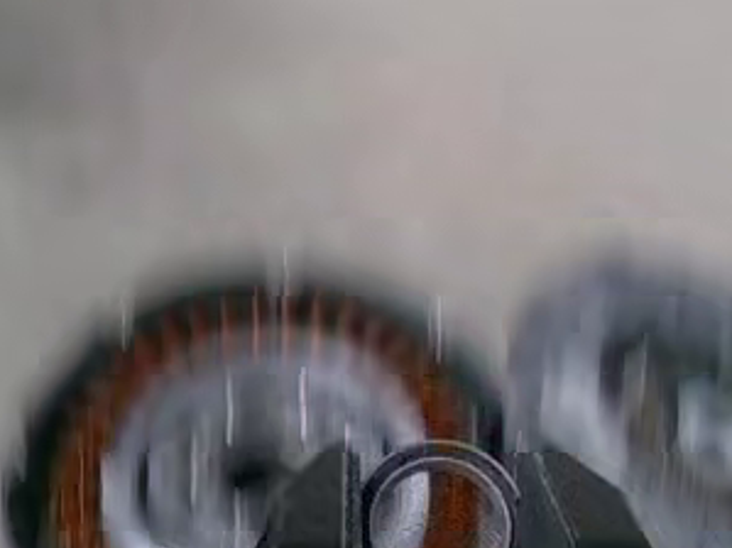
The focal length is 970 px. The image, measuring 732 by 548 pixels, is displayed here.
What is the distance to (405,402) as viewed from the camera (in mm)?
172

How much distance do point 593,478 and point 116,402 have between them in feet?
0.342

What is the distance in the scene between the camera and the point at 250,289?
0.617 ft

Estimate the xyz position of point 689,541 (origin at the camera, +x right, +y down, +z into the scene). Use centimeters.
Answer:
(5.4, 4.5, 16.1)

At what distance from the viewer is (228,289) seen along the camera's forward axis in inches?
7.39

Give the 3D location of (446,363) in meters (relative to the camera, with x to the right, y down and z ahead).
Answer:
(0.015, 0.017, 0.181)

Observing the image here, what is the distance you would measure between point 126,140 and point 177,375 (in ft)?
0.339

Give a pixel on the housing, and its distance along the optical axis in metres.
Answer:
(238,468), 0.165 metres

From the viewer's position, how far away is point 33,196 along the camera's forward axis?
9.48 inches

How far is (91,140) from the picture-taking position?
0.257 m

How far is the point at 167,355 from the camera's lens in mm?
177

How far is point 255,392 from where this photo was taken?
17.4cm

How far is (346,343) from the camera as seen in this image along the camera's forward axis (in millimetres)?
180

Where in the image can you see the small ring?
(432, 527)
